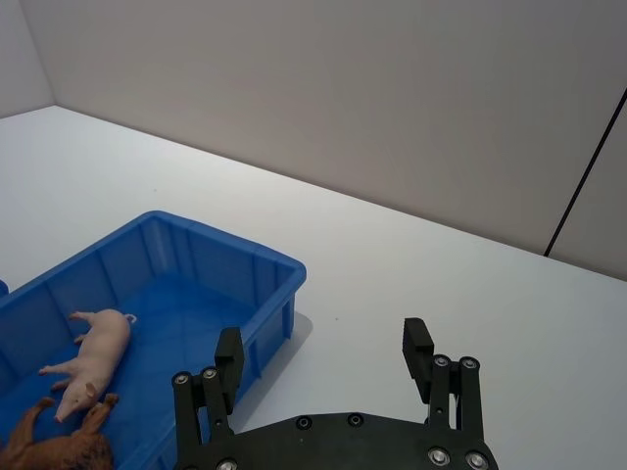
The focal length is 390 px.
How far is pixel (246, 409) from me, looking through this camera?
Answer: roughly 28.7 cm
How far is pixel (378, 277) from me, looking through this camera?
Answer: roughly 41.6 cm
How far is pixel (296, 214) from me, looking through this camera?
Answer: roughly 51.5 cm
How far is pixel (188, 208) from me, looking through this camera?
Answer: roughly 52.2 cm
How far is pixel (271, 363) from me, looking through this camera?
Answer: roughly 32.1 cm
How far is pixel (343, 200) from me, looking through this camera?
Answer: roughly 54.8 cm
